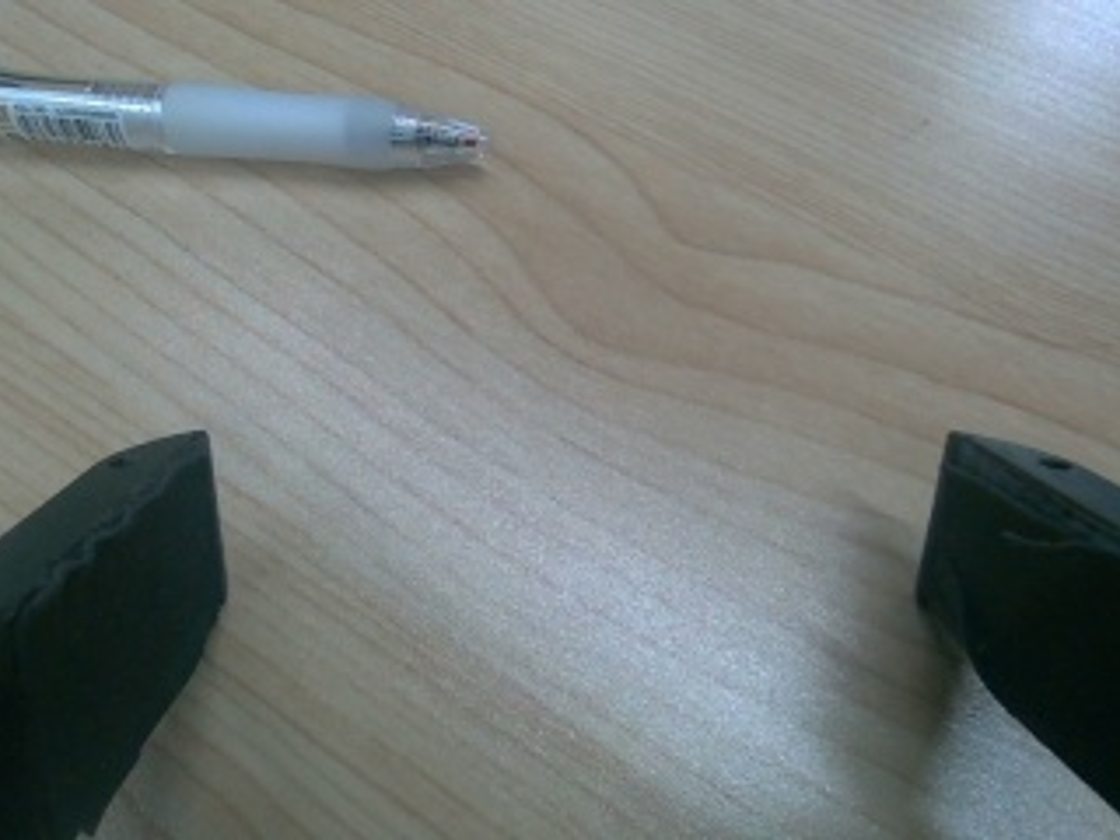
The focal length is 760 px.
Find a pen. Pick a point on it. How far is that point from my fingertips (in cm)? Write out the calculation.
Where the fingertips would meet: at (562, 478), depth ≈ 11.2 cm
Pen: at (180, 117), depth ≈ 12.5 cm
Forward = object depth - fingertip depth = 12.5 - 11.2 = 1.3 cm
Right of the fingertips ≈ -6.2 cm
Down from the fingertips ≈ -5.9 cm
Distance = sqrt(forward^2 + right^2 + down^2) = sqrt(1.3^2 + (-6.2)^2 + (-5.9)^2) = 8.7 cm
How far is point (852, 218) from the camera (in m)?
0.126
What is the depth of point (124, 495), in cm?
7.2
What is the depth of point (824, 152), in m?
0.133
